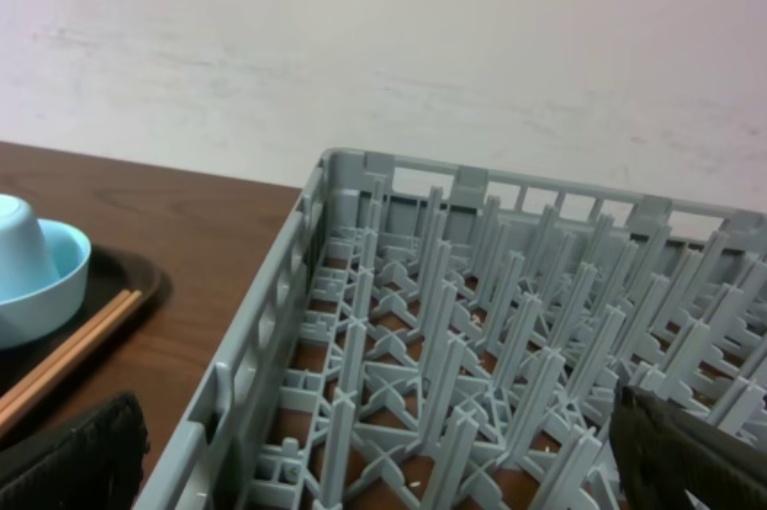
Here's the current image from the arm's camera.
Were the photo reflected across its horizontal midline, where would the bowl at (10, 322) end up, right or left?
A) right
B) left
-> B)
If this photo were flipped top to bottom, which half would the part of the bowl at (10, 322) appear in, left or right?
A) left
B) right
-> A)
